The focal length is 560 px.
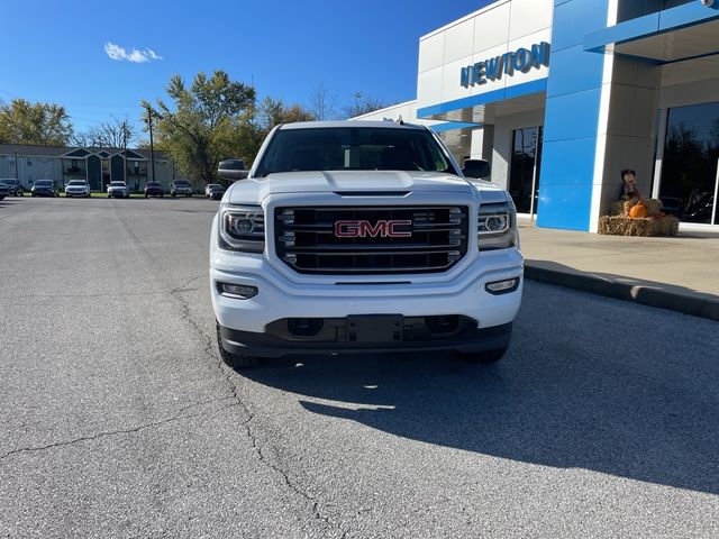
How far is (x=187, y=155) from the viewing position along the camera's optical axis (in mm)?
67938

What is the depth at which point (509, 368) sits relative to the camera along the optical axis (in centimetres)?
429

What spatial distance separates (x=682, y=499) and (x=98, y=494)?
2661mm

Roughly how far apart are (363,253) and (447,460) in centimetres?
129

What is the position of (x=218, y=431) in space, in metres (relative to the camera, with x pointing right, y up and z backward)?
(-0.80, -0.93, -3.21)

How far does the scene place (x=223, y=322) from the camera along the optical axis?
3523mm

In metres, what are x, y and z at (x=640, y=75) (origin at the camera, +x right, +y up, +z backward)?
(6.88, 4.74, -13.73)

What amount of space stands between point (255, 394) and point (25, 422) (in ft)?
4.42

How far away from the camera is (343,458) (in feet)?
9.55

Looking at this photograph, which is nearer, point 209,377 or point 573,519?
point 573,519

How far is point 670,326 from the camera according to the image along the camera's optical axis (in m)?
5.66

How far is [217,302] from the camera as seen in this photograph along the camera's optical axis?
3512mm

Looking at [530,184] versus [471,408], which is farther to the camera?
[530,184]

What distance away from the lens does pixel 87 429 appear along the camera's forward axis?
10.6 ft

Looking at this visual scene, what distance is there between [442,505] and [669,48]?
530 inches

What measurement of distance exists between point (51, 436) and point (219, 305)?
3.80ft

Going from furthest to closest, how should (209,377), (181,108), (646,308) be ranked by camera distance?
(181,108), (646,308), (209,377)

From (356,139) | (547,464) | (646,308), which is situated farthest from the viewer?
(646,308)

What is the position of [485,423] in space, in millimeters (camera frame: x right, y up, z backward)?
(750, -917, -3334)

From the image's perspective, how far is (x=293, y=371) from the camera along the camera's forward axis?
4.20 m

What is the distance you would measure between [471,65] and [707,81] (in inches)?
285

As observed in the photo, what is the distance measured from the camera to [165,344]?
4.93 meters

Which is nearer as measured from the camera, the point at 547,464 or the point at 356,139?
the point at 547,464
